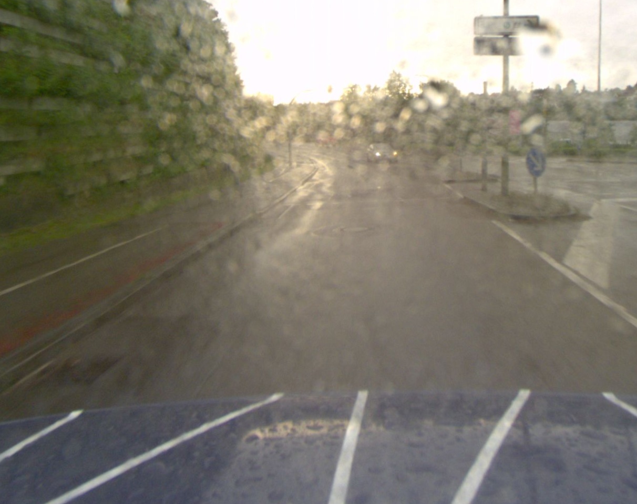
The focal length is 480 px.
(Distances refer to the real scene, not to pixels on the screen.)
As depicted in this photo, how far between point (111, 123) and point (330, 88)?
88.3ft

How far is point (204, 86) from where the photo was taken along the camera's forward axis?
76.1 feet

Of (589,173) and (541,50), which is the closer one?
(541,50)

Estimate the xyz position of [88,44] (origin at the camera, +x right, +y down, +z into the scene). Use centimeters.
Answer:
(-587, -530, 1207)

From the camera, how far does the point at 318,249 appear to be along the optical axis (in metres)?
7.89

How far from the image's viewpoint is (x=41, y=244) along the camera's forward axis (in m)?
8.39

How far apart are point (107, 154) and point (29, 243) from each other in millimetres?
3851

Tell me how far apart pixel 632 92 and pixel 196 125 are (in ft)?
79.7

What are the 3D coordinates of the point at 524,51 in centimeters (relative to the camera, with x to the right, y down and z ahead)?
(512, -486, 1066)

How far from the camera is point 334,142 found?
69.2 m

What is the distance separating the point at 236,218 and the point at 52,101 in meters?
4.44

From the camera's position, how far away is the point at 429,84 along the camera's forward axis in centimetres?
4953

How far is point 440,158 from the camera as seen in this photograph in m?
38.5

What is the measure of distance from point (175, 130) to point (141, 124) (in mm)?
4852

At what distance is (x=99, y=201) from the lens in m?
11.4

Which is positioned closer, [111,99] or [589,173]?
[111,99]

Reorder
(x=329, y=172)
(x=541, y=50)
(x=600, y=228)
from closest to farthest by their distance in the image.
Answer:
(x=600, y=228)
(x=541, y=50)
(x=329, y=172)

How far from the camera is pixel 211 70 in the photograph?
23.2m

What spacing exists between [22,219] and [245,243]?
3916 mm

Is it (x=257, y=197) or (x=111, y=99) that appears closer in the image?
(x=111, y=99)

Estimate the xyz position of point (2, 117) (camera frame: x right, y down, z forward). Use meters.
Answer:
(-5.57, -2.44, 8.80)

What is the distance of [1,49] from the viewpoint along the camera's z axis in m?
9.35

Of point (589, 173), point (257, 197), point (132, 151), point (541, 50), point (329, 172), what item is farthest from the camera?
point (329, 172)
